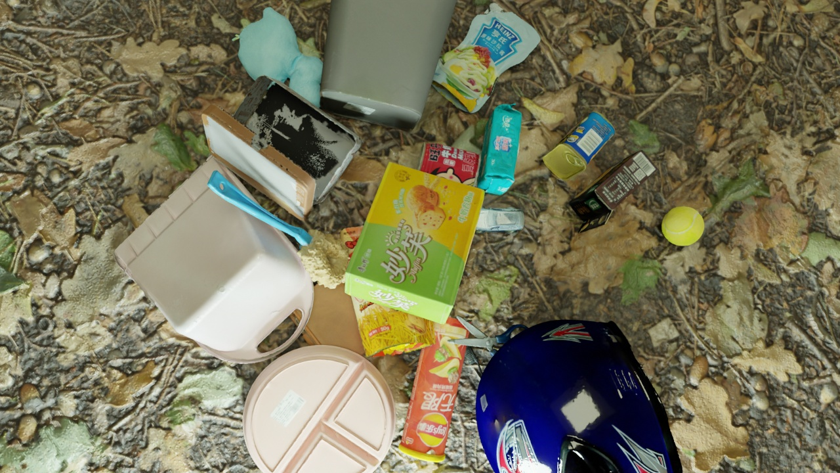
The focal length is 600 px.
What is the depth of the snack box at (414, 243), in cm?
89.3
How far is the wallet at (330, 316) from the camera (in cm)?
93.1
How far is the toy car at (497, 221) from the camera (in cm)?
97.9
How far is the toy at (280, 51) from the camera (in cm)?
95.7
